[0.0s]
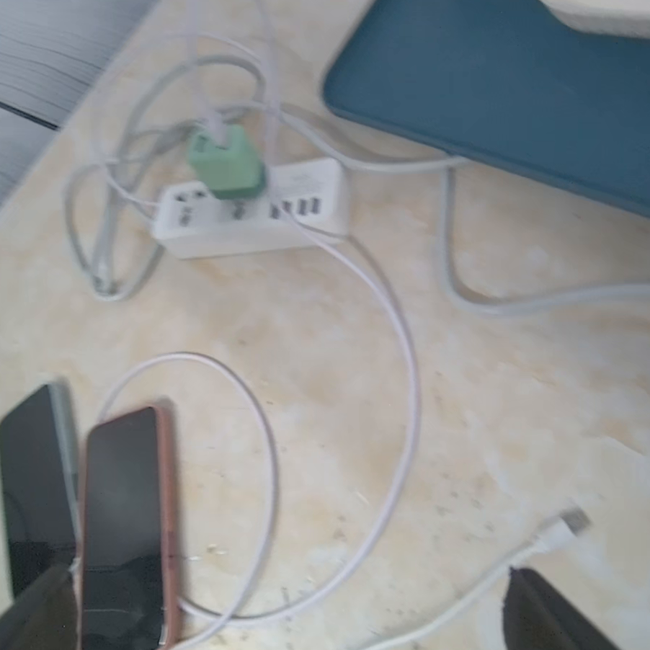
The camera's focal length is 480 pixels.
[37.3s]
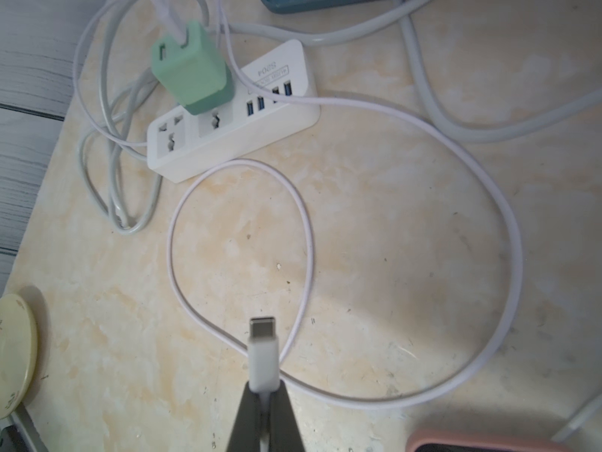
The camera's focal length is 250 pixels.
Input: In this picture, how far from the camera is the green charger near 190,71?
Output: 16.9 cm
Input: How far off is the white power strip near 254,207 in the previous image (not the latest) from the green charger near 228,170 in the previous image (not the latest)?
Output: 3.4 cm
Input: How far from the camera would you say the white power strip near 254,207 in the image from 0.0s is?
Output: 35.3 cm
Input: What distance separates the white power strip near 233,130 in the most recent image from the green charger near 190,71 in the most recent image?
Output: 4.4 cm
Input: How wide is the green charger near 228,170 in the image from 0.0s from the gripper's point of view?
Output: 4.5 cm
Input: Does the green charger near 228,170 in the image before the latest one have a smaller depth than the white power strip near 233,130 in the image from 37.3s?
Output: nope
